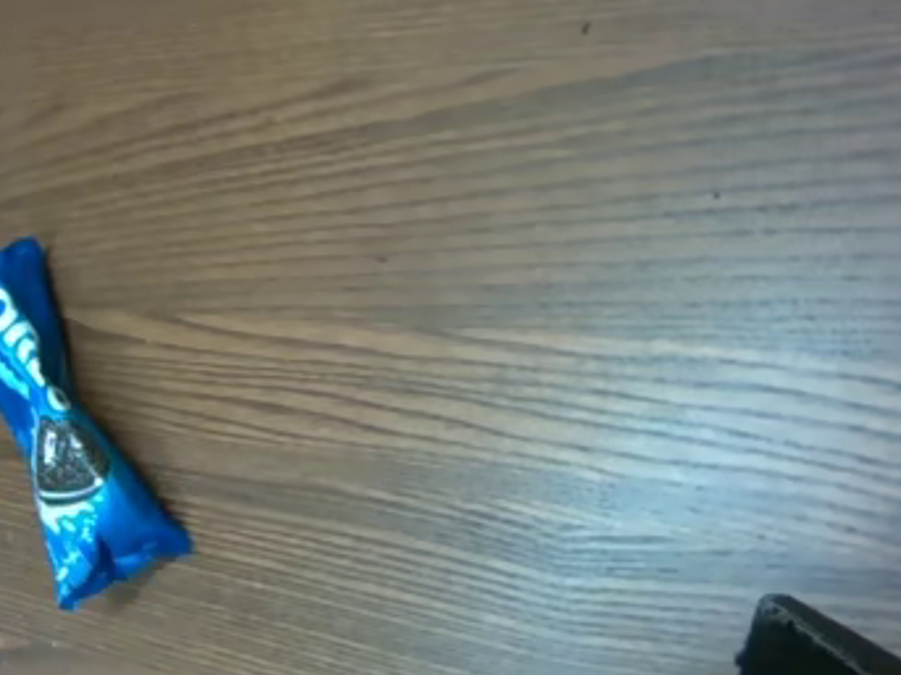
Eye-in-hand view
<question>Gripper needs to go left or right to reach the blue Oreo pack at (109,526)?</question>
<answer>Left.</answer>
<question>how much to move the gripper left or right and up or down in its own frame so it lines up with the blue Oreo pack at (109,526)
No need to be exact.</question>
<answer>Left by 11 centimetres / down by 16 centimetres.</answer>
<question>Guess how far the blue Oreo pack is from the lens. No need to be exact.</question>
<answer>37 centimetres.</answer>
